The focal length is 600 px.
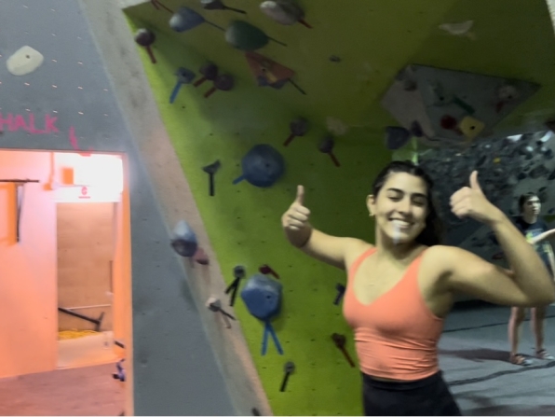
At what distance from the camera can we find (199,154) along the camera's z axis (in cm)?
246

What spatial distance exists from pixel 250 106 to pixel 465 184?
3055 mm

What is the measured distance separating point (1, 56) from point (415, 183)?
168 cm

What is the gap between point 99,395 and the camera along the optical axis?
145 inches

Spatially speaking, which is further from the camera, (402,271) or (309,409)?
(309,409)

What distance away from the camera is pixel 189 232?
2.43 m

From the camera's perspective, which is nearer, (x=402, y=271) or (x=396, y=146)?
(x=402, y=271)

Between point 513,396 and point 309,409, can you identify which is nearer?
point 309,409

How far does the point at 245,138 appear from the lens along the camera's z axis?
8.26 feet

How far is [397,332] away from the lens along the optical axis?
1.40m

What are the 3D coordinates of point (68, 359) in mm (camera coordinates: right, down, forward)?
(-1626, 1174, 4710)

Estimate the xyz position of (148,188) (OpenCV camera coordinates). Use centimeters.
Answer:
(-54, -8, 253)

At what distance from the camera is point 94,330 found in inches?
223

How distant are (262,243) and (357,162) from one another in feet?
1.92

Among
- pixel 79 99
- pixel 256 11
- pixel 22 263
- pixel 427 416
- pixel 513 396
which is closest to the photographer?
pixel 427 416

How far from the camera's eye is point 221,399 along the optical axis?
2597 millimetres

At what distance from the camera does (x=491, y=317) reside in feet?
19.7

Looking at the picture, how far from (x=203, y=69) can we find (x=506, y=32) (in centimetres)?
114

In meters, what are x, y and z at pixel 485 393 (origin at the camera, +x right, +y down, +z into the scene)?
(1.19, 1.05, 3.41)

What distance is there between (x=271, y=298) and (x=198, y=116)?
0.80 m

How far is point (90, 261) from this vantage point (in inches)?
222

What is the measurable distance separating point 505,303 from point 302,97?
137 centimetres

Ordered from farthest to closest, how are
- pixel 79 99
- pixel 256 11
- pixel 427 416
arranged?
pixel 79 99 > pixel 256 11 > pixel 427 416
